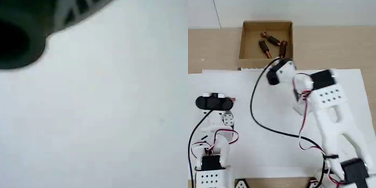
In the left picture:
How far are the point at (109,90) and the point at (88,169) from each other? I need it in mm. Roughly 89 mm in a straight line.
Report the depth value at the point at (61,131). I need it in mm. That's 233 mm.
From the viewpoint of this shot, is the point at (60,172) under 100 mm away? No.
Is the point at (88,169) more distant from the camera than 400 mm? No.
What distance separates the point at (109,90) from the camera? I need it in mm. The point at (109,90) sits about 220 mm away.
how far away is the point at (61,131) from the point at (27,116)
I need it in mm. About 35 mm apart.
